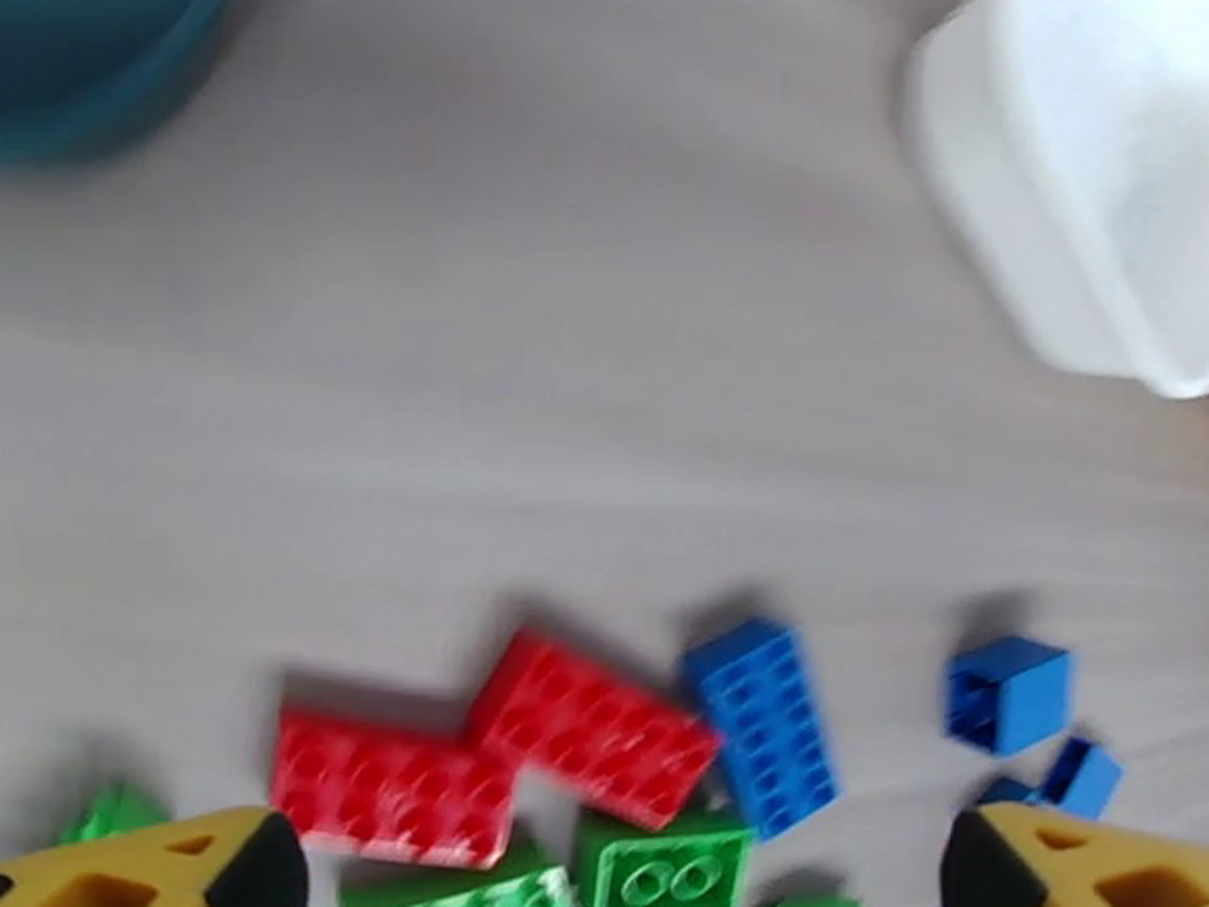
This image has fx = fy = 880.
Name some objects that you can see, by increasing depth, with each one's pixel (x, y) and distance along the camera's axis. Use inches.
red toy brick: [357, 787]; 7.9 in
red toy brick: [634, 755]; 9.0 in
blue toy brick: [749, 682]; 9.5 in
blue toy brick: [1009, 695]; 10.5 in
blue toy brick: [1082, 780]; 12.4 in

